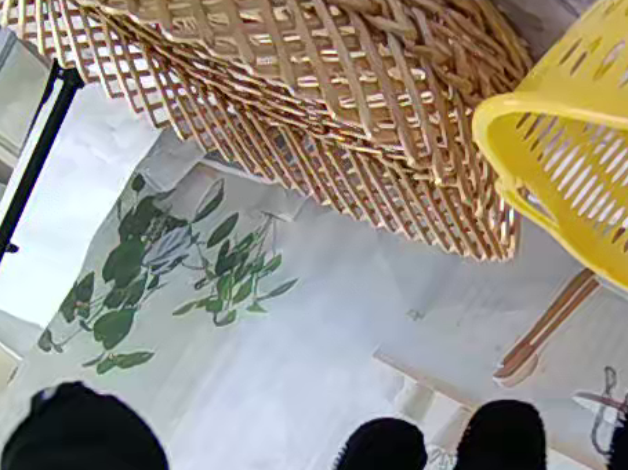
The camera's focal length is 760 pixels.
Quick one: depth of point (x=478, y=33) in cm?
28.0 cm
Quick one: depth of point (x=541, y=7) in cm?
27.6 cm
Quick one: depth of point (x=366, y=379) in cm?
81.4 cm
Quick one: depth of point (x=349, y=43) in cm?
26.7 cm
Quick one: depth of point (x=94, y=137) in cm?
132.7 cm
